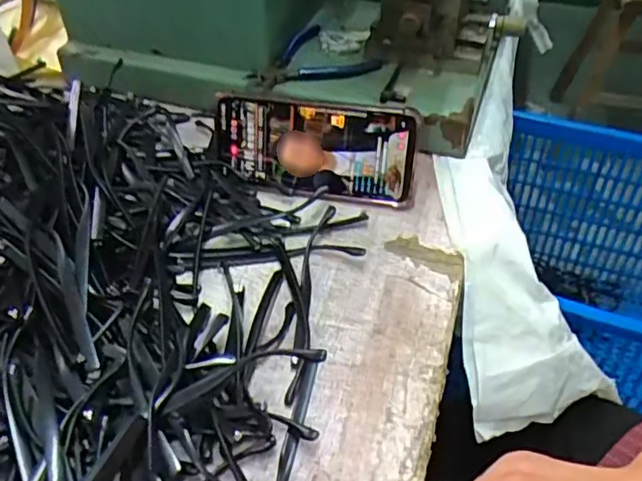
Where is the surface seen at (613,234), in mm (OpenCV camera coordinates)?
(615, -14, 1316)

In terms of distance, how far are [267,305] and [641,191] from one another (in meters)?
1.02

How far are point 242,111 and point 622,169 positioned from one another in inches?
37.86

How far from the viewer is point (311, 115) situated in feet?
1.60

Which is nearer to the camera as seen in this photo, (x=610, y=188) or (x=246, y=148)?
(x=246, y=148)

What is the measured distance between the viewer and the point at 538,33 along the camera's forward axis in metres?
1.30

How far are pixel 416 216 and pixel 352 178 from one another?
0.197ft

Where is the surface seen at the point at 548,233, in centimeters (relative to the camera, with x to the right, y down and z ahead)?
(50.6, -1.6, 139.1)

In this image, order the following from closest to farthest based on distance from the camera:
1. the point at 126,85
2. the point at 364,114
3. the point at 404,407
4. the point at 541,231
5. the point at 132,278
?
1. the point at 404,407
2. the point at 132,278
3. the point at 364,114
4. the point at 126,85
5. the point at 541,231

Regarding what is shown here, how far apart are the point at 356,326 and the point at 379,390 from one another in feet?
0.17

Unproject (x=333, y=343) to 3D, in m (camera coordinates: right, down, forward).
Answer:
(0.008, 0.069, 0.414)

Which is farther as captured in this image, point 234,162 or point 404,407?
point 234,162

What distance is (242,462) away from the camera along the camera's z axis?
13.88 inches

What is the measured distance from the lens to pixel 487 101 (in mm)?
599

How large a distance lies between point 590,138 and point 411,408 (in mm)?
1016

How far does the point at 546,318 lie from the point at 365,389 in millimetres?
176

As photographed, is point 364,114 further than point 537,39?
No

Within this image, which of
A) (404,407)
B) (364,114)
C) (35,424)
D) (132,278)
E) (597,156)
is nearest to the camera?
(35,424)

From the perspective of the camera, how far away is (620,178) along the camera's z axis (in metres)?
1.22

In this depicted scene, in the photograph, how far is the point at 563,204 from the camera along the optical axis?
1321 mm

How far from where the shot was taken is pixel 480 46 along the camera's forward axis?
57.9 cm

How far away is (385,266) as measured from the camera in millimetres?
464

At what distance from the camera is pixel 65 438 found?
0.33 metres
